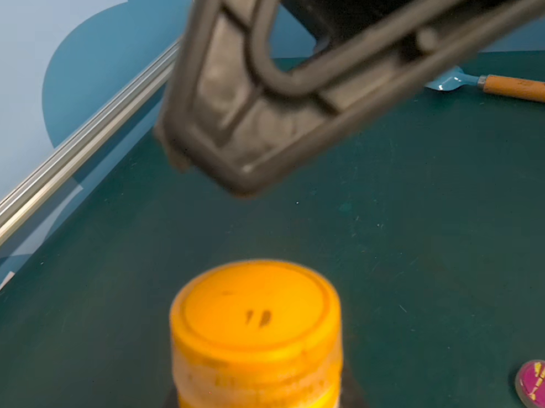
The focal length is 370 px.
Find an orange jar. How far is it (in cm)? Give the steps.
Position in the image: (255, 317)
Opposite edges: (172, 358), (342, 358)
Size in pixels = 342 − 172 = 170 px
Actual size ≈ 2.9 cm
Depth = focal length × actual size ÷ size in pixels = 370 × 2.9 ÷ 170 = 6.3 cm
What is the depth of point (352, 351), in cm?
30.8
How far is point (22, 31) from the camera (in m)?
0.468
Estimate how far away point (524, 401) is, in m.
0.255
